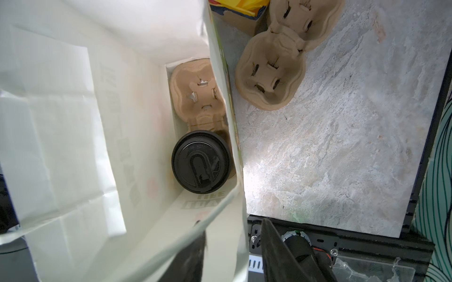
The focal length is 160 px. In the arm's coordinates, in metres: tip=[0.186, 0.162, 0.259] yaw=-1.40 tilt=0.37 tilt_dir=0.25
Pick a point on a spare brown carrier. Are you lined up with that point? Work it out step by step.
Spare brown carrier: pixel (271, 80)
Spot straight below the gripper: (234, 151)
Error right in the picture ≈ 0.071 m
Error up in the picture ≈ 0.135 m
Picture right, in the arm's axes = (cos(yaw), sin(yaw)) = (cos(-1.40), sin(-1.40)) = (0.170, -0.985)
Picture up, in the arm's axes = (-sin(yaw), cos(yaw)) = (0.985, 0.170)
Move = error right × picture right + error up × picture up = 0.071 × (0.170, -0.985) + 0.135 × (0.985, 0.170) = (0.145, -0.047) m
New position = tip + move = (0.186, 0.162) + (0.145, -0.047) = (0.331, 0.115) m
Length of the move = √(0.145² + (-0.047)²) = 0.152 m
Lined up (within 0.02 m)? 0.152 ≥ 0.02, so no
